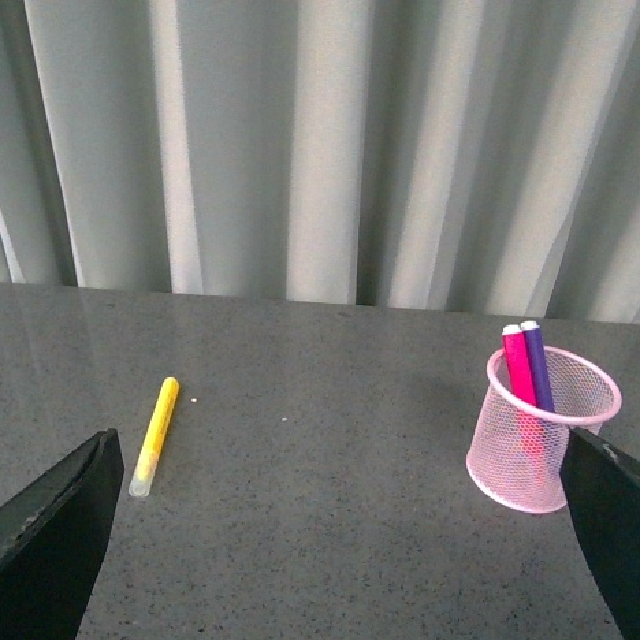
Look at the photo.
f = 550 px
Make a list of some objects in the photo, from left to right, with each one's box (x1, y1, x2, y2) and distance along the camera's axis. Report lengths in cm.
- yellow marker: [129, 377, 179, 498], 40.8 cm
- pink mesh cup: [466, 346, 622, 514], 38.6 cm
- pink marker: [502, 324, 537, 406], 37.5 cm
- purple marker: [520, 321, 555, 413], 36.8 cm

